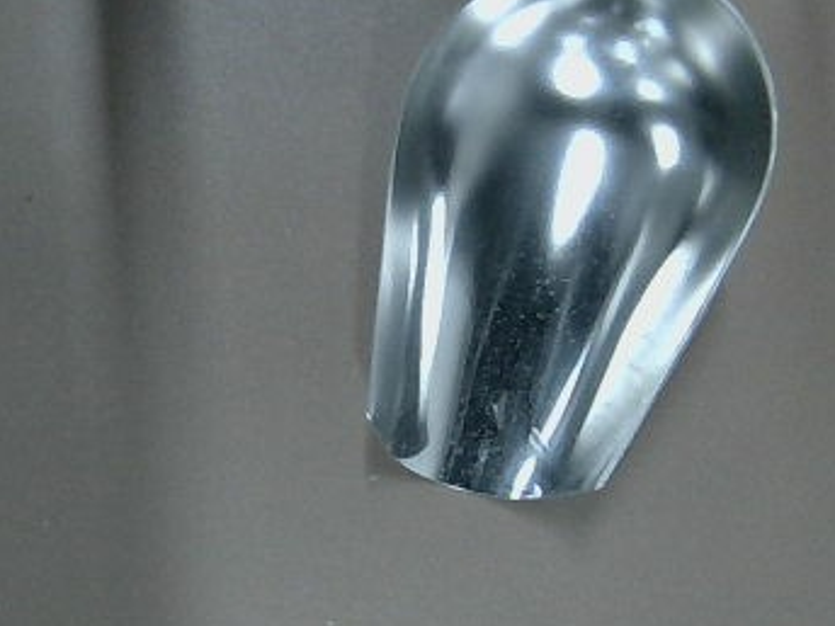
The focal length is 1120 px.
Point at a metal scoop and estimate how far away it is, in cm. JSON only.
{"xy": [586, 149], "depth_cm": 30.3}
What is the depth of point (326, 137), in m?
0.331
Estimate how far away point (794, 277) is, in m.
0.329
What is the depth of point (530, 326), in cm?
30.9
